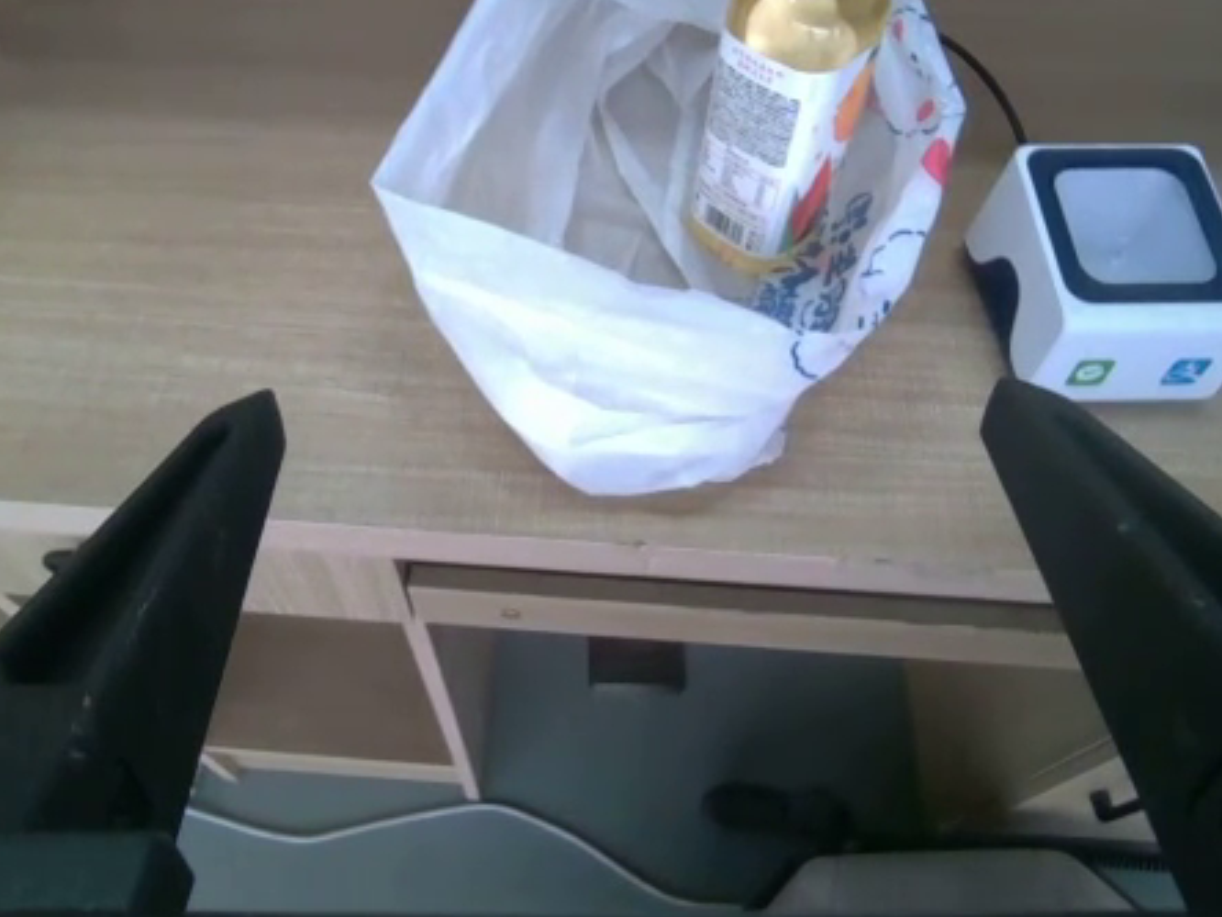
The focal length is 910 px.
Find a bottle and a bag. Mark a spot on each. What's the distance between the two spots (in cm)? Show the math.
Bottle: at (810, 1), depth ≈ 35.2 cm
Bag: at (645, 356), depth ≈ 35.1 cm
Difference across the image ≈ 15.4 cm
Depth difference = 35.2 - 35.1 = 0.1 cm
Distance = sqrt(difference across the image^2 + depth difference^2) = sqrt(15.4^2 + 0.1^2) = 15.4 cm
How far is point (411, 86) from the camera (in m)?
0.543
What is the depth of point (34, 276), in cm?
45.6
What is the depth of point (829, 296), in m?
0.434
